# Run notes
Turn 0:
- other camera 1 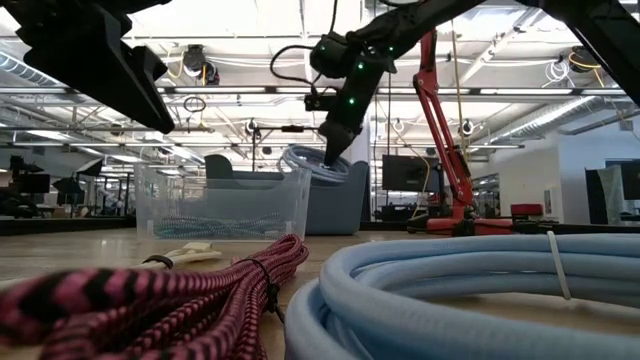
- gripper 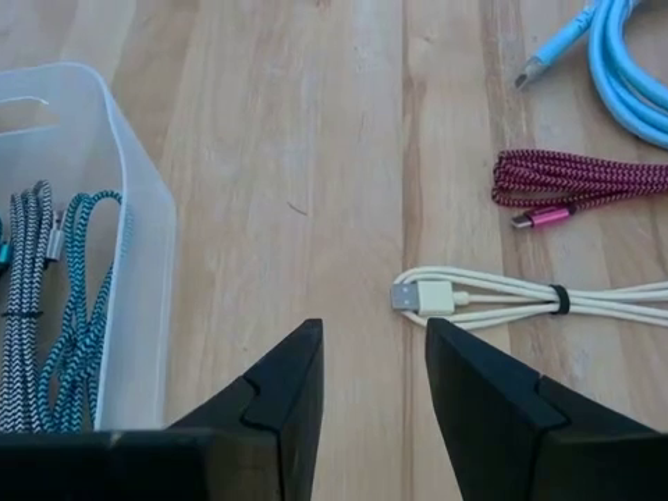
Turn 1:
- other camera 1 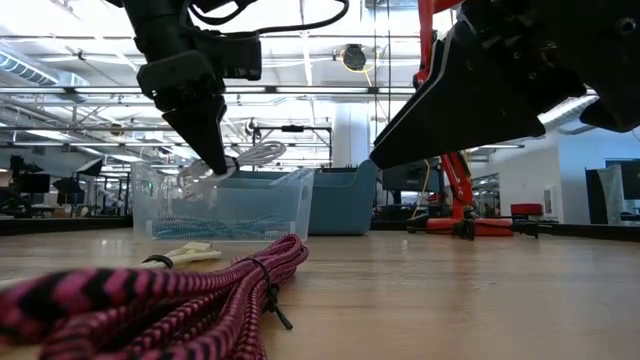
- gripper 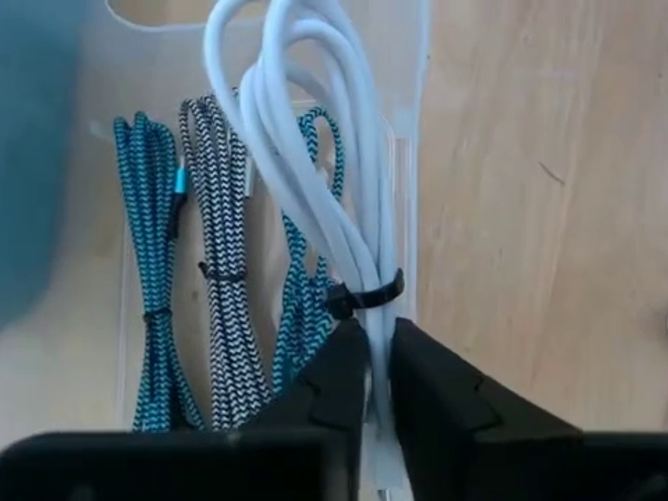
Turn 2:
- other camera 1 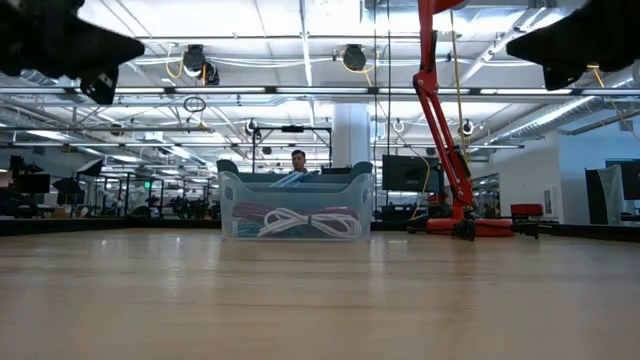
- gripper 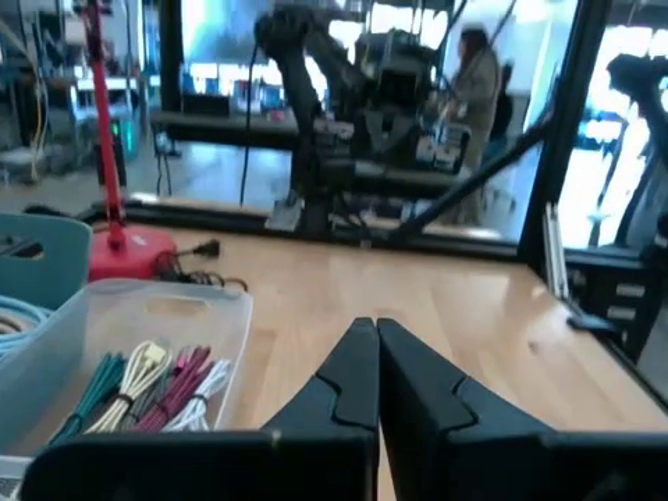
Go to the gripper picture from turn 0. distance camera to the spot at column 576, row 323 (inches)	7.9
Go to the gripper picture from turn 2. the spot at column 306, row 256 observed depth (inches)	27.1
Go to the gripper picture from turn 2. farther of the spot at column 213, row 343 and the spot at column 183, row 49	spot at column 183, row 49
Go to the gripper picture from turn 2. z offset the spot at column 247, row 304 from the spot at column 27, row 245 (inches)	4.6
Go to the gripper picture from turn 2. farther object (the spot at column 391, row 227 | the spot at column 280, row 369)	spot at column 391, row 227
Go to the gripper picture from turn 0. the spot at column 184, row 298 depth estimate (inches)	8.9
